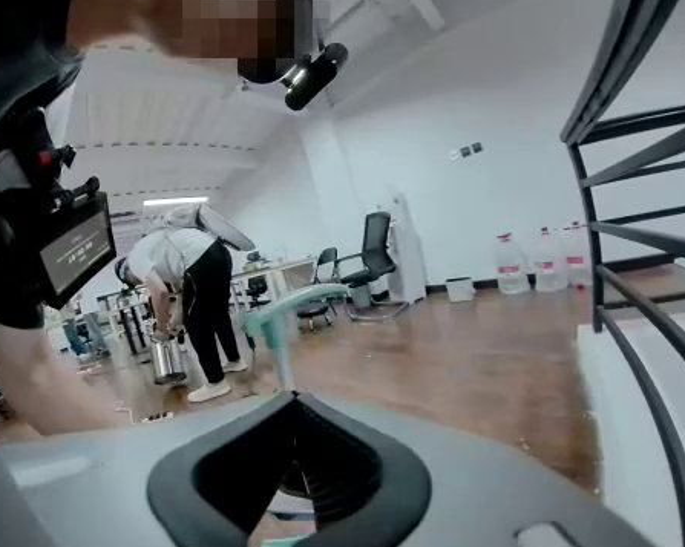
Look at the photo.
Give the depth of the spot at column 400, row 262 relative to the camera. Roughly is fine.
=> Along the camera's viewing axis, the spot at column 400, row 262 is 2.2 m out.
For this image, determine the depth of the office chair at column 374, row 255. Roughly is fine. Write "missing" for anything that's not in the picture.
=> The office chair at column 374, row 255 sits 2.1 m from the camera.
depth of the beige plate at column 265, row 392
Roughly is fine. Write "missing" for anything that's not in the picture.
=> missing
